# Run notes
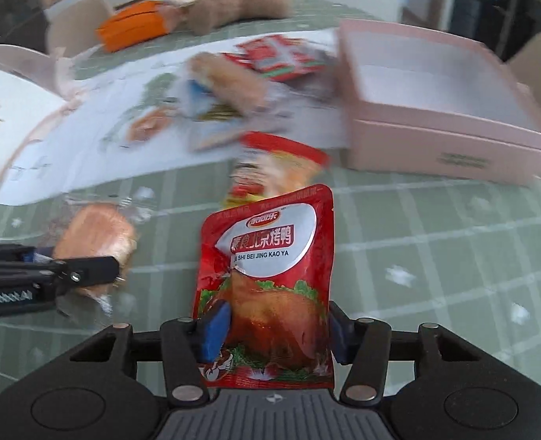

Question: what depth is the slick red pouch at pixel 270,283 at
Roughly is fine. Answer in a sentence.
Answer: The photo places the slick red pouch at pixel 270,283 at a depth of 129 mm.

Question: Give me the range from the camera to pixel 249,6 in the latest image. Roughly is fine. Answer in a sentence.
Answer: The camera sees pixel 249,6 in the latest image at a depth of 434 mm.

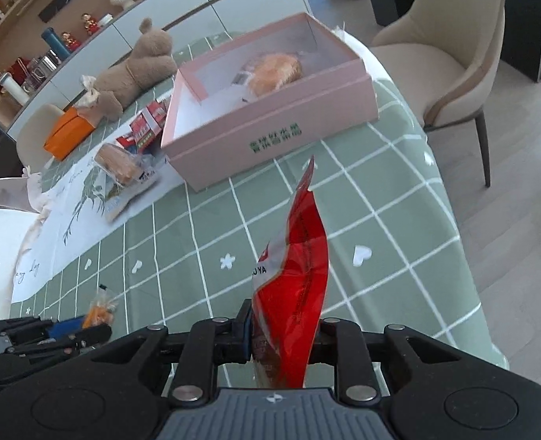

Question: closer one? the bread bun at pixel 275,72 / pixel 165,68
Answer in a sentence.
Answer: Looking at the bread bun at pixel 275,72 and pixel 165,68, the camera sits closer to the bread bun at pixel 275,72.

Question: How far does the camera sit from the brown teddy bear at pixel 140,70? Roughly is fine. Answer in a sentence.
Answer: From where the picture was taken, the brown teddy bear at pixel 140,70 is about 527 mm away.

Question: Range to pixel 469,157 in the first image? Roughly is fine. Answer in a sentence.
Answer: The photo places pixel 469,157 in the first image at a depth of 202 mm.

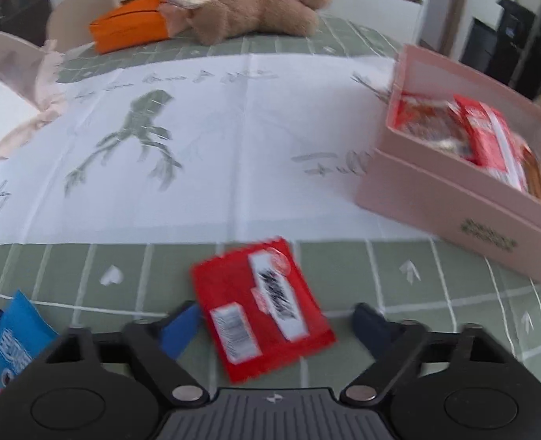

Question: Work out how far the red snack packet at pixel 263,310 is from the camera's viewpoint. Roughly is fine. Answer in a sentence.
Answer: Judging by eye, the red snack packet at pixel 263,310 is 144 mm from the camera.

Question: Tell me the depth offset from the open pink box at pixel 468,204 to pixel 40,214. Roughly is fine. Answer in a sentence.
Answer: The difference in camera distance, pixel 40,214 minus the open pink box at pixel 468,204, is 49 mm.

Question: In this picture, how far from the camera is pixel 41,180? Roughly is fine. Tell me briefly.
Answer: From the lens, pixel 41,180 is about 228 mm away.

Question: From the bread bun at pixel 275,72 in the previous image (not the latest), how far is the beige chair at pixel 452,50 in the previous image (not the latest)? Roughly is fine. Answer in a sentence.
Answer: The bread bun at pixel 275,72 in the previous image (not the latest) and the beige chair at pixel 452,50 in the previous image (not the latest) are 844 mm apart.

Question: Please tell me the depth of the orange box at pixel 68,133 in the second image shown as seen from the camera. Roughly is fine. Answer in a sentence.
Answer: The orange box at pixel 68,133 in the second image shown lies at roughly 573 mm from the camera.

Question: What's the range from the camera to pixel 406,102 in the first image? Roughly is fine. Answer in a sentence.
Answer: The range from the camera to pixel 406,102 in the first image is 287 mm.

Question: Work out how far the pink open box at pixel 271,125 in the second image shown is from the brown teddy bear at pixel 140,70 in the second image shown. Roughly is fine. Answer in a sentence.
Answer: The distance separating the pink open box at pixel 271,125 in the second image shown and the brown teddy bear at pixel 140,70 in the second image shown is roughly 456 mm.

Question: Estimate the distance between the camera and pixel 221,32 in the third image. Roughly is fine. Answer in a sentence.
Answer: Measured from the camera, pixel 221,32 in the third image is 375 mm away.

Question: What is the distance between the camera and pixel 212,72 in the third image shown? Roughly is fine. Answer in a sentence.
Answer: The camera is separated from pixel 212,72 in the third image shown by 331 mm.

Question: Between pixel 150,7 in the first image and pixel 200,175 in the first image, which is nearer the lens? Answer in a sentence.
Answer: Between pixel 200,175 in the first image and pixel 150,7 in the first image, the one that comes first in depth is pixel 200,175 in the first image.

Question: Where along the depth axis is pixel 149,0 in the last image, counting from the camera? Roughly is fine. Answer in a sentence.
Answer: The distance from the camera to pixel 149,0 in the last image is 377 mm.

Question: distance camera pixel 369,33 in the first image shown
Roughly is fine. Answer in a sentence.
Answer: The depth of pixel 369,33 in the first image shown is 296 mm.

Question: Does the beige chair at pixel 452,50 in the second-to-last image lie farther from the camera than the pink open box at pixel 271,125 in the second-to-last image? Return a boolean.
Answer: true

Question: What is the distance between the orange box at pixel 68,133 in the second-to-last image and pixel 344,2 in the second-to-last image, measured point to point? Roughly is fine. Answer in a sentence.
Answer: A string stretched from the orange box at pixel 68,133 in the second-to-last image to pixel 344,2 in the second-to-last image would measure 2997 mm.

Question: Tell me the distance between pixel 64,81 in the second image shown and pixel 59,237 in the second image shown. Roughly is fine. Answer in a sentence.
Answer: Pixel 64,81 in the second image shown and pixel 59,237 in the second image shown are 1192 mm apart.

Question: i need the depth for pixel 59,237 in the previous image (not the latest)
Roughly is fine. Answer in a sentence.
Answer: The distance from the camera to pixel 59,237 in the previous image (not the latest) is 407 mm.

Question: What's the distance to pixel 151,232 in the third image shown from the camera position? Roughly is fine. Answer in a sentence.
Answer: The range from the camera to pixel 151,232 in the third image shown is 193 mm.

